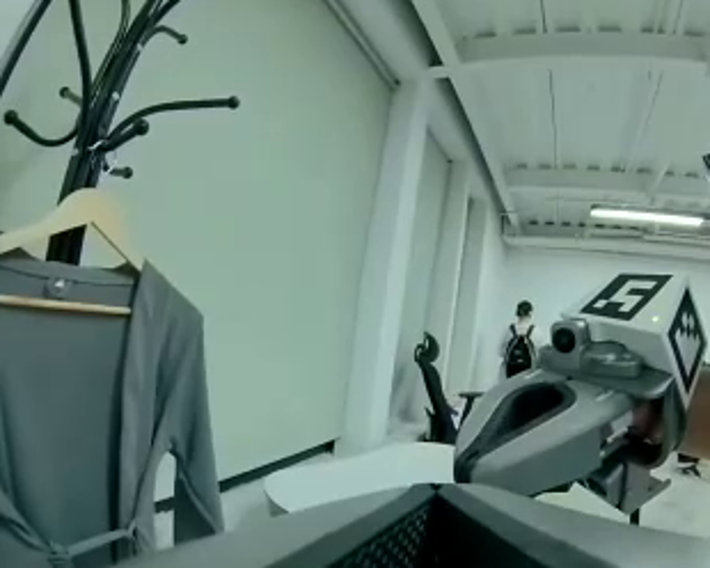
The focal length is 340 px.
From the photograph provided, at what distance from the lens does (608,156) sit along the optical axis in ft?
7.495

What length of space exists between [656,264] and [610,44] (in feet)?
9.651

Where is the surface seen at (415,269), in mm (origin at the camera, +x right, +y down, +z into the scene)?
(394, -102, 2257)

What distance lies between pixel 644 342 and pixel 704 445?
0.483 feet

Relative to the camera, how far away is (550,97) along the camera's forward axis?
1911mm

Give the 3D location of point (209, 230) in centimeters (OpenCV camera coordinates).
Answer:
(-44.3, -16.6, 106.1)

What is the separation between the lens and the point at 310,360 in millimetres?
1457

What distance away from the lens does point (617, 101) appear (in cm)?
170.7

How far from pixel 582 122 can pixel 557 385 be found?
2.640 meters

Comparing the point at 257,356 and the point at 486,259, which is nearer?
the point at 257,356

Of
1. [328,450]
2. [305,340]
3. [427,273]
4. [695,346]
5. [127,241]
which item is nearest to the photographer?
[695,346]

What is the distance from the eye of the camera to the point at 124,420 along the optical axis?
1.449 feet

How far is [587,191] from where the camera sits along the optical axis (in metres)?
2.580

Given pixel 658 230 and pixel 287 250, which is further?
pixel 658 230

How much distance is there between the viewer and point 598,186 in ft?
8.147

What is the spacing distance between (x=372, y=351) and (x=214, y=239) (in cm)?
88.2

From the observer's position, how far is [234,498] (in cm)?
111.1
